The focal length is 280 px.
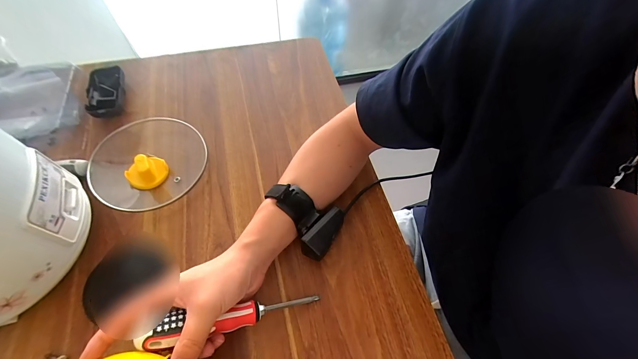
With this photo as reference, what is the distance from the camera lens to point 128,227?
1.234 ft

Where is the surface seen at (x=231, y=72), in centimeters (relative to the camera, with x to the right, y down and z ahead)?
(-17.9, -22.0, 56.8)

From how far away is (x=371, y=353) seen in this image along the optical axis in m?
0.316

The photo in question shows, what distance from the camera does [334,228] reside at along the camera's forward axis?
0.354 metres

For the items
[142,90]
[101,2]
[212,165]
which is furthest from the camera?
[101,2]

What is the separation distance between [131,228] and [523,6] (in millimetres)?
473

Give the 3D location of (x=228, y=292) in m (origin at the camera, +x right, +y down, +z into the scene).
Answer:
(-0.090, 0.111, 0.274)

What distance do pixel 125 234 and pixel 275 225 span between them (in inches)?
8.54

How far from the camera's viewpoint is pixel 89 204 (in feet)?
1.219

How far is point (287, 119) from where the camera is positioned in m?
0.491

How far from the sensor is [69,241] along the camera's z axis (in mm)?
315

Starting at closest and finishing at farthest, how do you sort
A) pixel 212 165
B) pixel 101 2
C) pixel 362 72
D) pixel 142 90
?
1. pixel 212 165
2. pixel 142 90
3. pixel 101 2
4. pixel 362 72

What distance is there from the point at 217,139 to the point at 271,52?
0.252 metres

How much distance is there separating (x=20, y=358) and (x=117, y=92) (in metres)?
0.401

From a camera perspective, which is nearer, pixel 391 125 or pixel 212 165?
pixel 391 125

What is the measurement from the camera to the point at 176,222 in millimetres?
385

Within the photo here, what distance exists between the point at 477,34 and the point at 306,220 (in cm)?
25.5

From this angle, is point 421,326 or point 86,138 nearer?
point 421,326

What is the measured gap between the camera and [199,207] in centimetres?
39.9

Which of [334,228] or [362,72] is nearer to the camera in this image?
[334,228]

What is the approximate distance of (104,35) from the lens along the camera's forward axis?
113.2cm

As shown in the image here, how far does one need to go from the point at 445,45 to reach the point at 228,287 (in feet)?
0.982

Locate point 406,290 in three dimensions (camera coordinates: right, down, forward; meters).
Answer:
(0.110, 0.140, 0.349)
